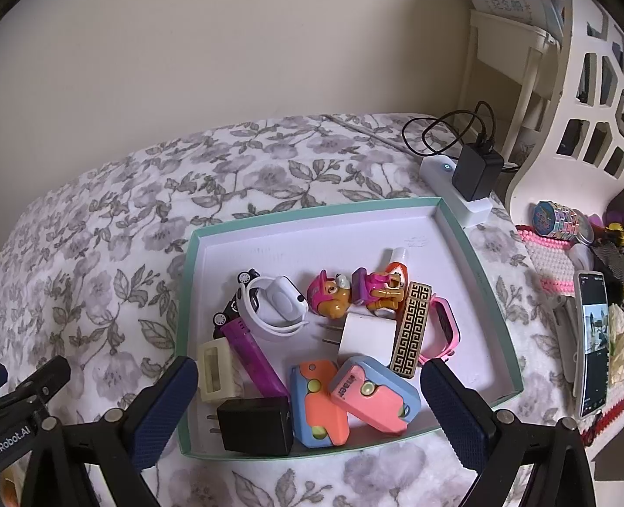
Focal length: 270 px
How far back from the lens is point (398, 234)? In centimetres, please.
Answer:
Its depth is about 29.6 centimetres.
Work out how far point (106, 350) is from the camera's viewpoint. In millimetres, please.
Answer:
It's roughly 232 millimetres from the lens.
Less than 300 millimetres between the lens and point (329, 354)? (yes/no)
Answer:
Yes.
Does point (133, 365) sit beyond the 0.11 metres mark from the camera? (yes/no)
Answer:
Yes.
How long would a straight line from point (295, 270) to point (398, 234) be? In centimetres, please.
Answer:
About 12.4 centimetres.
